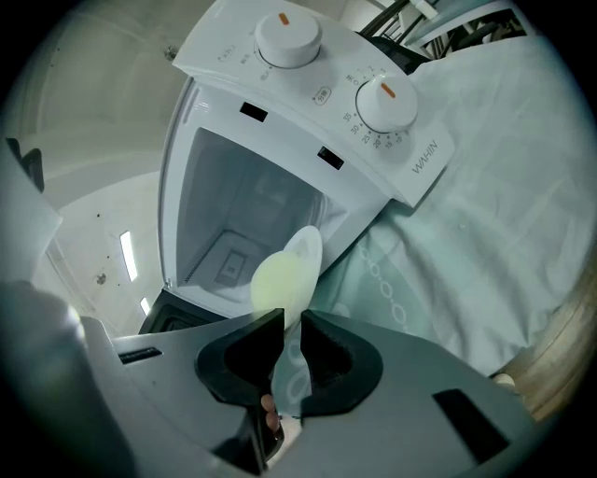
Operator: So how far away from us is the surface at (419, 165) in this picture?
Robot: 3.4 in
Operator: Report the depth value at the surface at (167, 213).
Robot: 5.4 in
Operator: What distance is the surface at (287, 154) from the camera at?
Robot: 4.3 in
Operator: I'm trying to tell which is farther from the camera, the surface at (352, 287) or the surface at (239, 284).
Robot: The surface at (239, 284)
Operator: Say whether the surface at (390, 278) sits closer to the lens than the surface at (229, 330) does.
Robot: No
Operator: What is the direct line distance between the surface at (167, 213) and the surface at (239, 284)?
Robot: 9.8 in
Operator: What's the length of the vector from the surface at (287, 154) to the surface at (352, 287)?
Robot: 5.9 in
